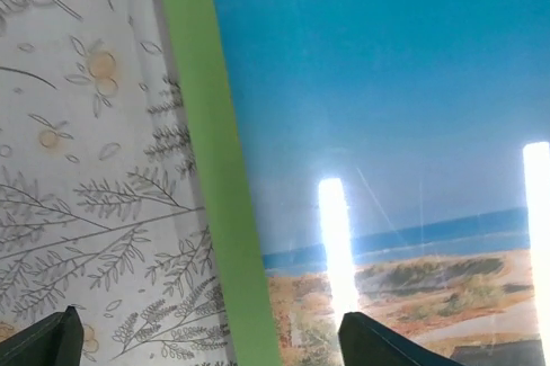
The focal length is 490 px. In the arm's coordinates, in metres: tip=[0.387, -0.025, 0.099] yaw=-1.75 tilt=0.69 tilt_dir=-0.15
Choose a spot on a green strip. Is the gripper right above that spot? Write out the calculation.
Green strip: at (233, 198)
Going straight down, the gripper lands at: (217, 263)
Error right in the image ≈ 0.008 m
Error up in the image ≈ 0.031 m
Image right, in the arm's axes = (cos(yaw), sin(yaw)) = (cos(-1.75), sin(-1.75)) = (-0.178, -0.984)
Image up, in the arm's axes = (-sin(yaw), cos(yaw)) = (0.984, -0.178)
Move = error right * image right + error up * image up = 0.008 * (-0.178, -0.984) + 0.031 * (0.984, -0.178) = (0.029, -0.013) m
Goal = tip + move = (0.387, -0.025) + (0.029, -0.013) = (0.416, -0.038) m
Distance to move = sqrt(0.029^2 + (-0.013)^2) = 0.032 m
Lined up (within 0.02 m)? 0.032 >= 0.02, so no
